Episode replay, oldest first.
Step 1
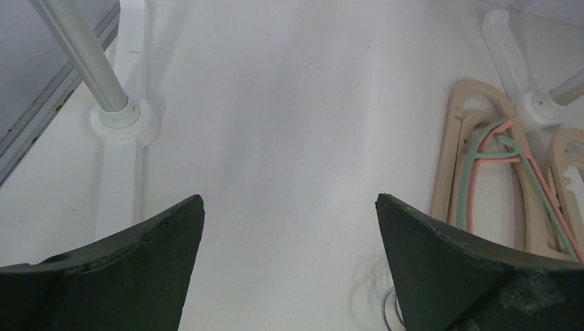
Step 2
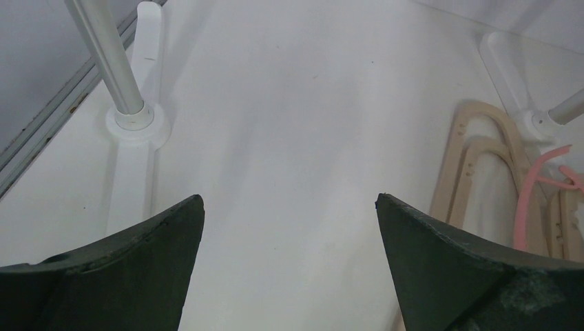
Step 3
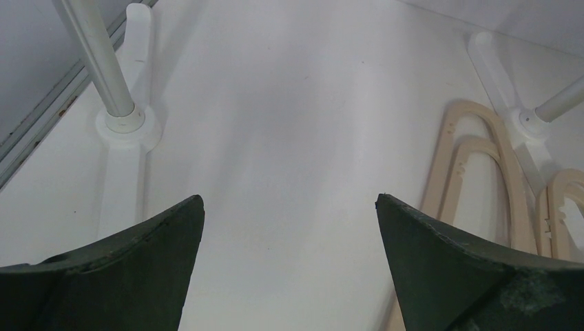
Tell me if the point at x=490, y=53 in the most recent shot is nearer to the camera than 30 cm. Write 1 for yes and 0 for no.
0
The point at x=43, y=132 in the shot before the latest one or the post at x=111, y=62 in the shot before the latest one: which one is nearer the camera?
The post at x=111, y=62 in the shot before the latest one.
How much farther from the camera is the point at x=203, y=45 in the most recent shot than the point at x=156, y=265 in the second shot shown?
30.8 cm.
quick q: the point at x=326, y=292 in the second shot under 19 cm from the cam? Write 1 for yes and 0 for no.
0
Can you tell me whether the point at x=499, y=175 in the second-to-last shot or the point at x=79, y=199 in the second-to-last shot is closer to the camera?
The point at x=79, y=199 in the second-to-last shot.
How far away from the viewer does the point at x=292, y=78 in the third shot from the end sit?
Approx. 37.5 cm.
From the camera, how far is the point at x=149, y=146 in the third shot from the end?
Approx. 31.1 cm.
